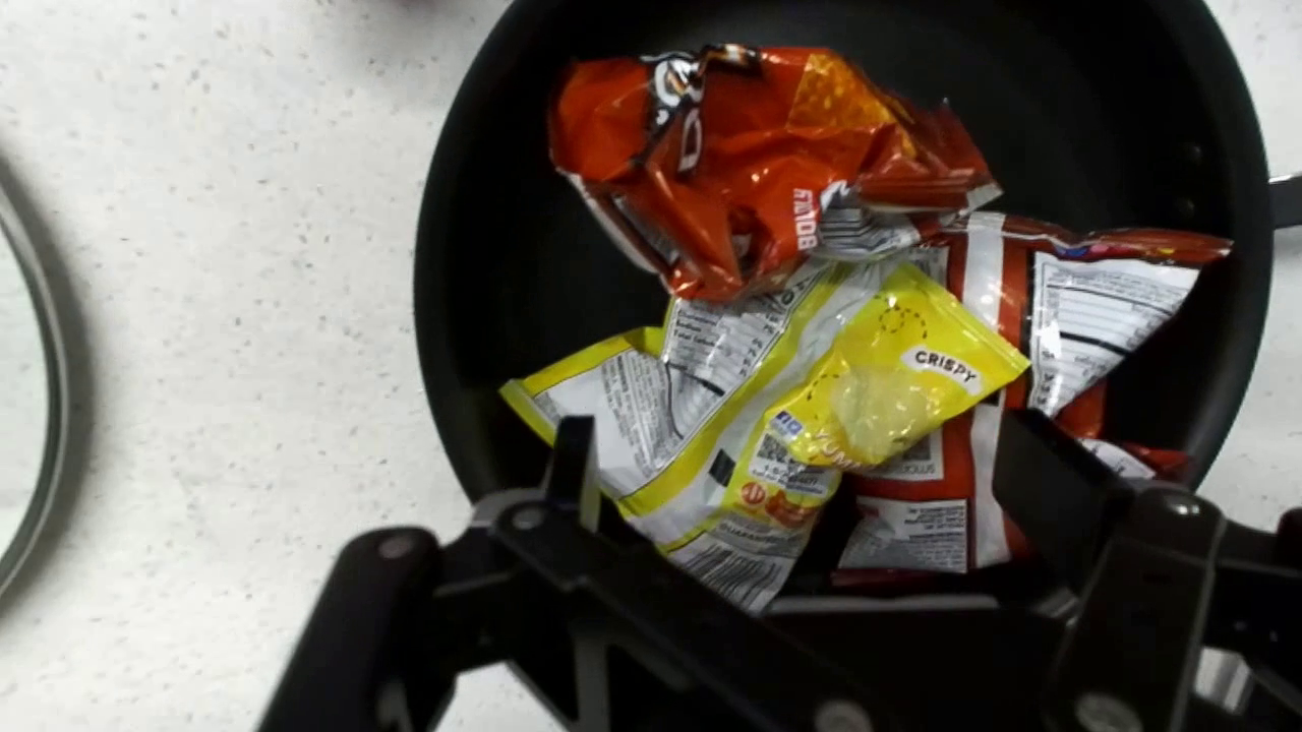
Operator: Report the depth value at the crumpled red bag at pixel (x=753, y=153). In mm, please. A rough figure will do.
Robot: 210 mm
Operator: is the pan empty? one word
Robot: No
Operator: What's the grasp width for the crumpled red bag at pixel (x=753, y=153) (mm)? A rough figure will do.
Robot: 64 mm
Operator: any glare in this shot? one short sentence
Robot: Yes, there are shiny highlights on the glossy wrappers.
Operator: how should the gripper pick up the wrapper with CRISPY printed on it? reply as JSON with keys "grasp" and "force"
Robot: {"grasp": "pinch a raised fold or edge of the wrapper from above", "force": "light, since it is thin and flexible"}
